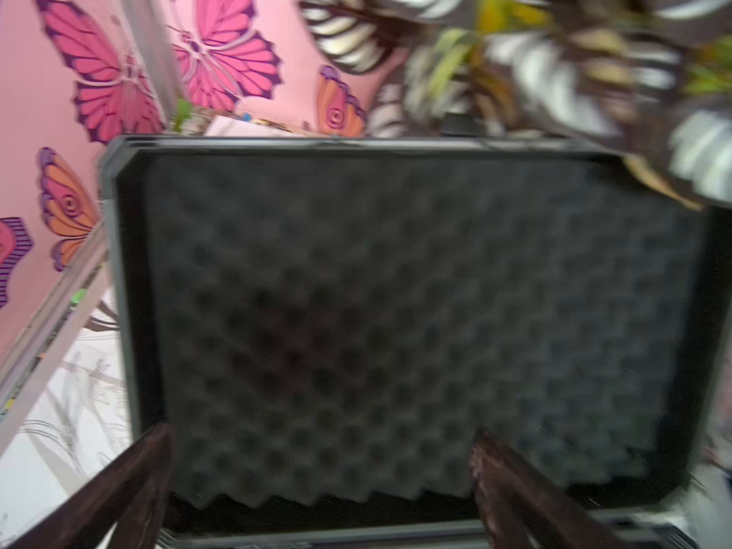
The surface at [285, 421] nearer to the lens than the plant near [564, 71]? nope
